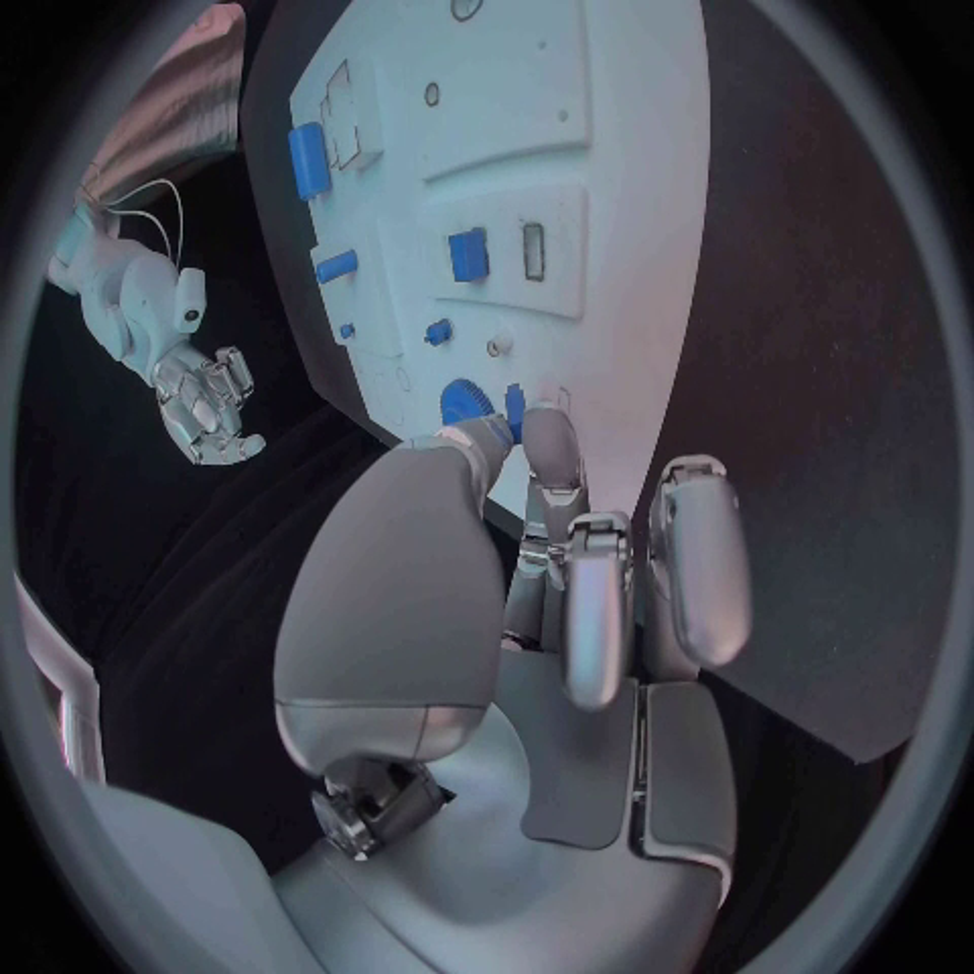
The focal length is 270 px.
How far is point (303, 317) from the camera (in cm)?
39.7
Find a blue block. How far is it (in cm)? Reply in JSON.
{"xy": [467, 252], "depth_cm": 12.5}
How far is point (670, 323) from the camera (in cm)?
10.3
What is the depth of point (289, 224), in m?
0.27
